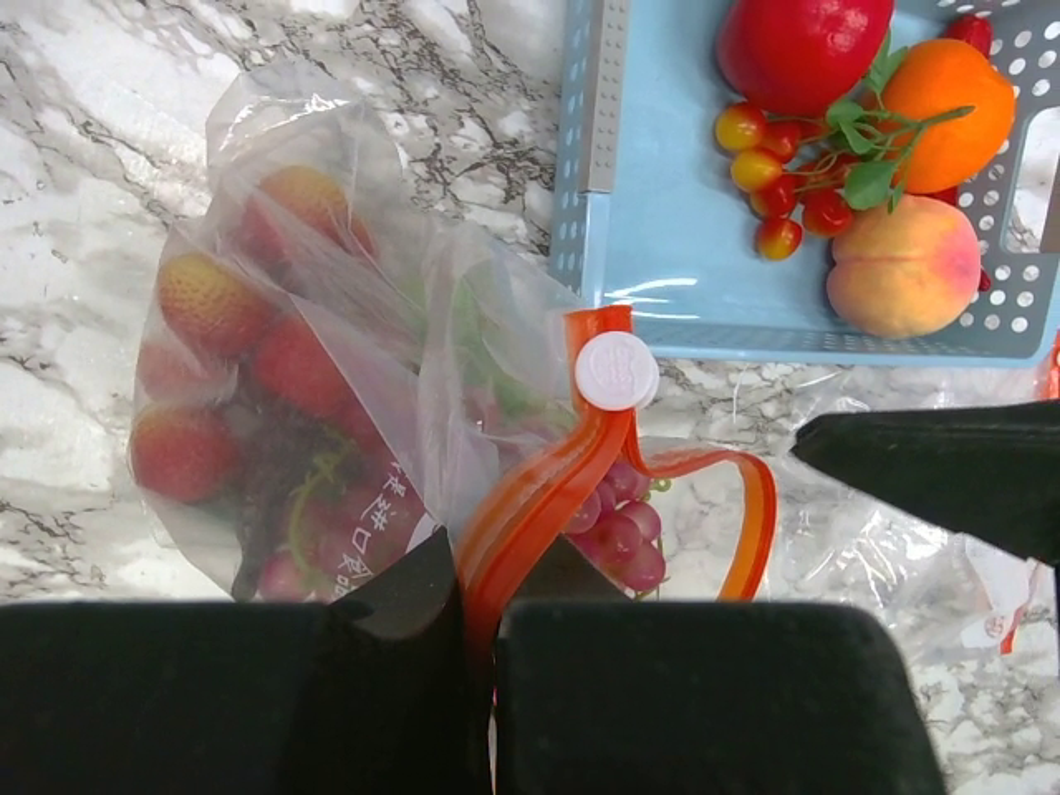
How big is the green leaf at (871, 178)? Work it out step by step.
Real size ~ 2.2 cm
Edges: (871, 163), (871, 207)
Size in the image = 207 - 163 = 44 px
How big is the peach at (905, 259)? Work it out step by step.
Real size ~ 7.7 cm
Edges: (892, 338), (917, 198)
Size in the image = sqrt((917 - 892)**2 + (338 - 198)**2) = 142 px
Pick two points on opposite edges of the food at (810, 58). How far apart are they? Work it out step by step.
Real size ~ 7.2 cm
Edges: (717, 58), (873, 58)
Size in the image = 873 - 717 = 156 px
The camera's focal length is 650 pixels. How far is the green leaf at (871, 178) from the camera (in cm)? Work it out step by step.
Depth = focal length * real size / size in the image = 650 * 2.2 / 44 = 32.5 cm
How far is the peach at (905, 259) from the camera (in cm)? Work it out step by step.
Depth = focal length * real size / size in the image = 650 * 7.7 / 142 = 35.2 cm
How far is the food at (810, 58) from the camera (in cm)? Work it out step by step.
Depth = focal length * real size / size in the image = 650 * 7.2 / 156 = 30.0 cm
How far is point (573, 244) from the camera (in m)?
0.284
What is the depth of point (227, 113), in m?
0.280
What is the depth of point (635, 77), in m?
0.336
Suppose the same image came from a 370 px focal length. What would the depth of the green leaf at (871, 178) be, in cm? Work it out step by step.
Depth = focal length * real size / size in the image = 370 * 2.2 / 44 = 18.5 cm
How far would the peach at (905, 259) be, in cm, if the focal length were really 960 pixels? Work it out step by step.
Depth = focal length * real size / size in the image = 960 * 7.7 / 142 = 52.1 cm
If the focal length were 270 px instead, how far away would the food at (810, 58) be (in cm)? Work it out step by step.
Depth = focal length * real size / size in the image = 270 * 7.2 / 156 = 12.5 cm
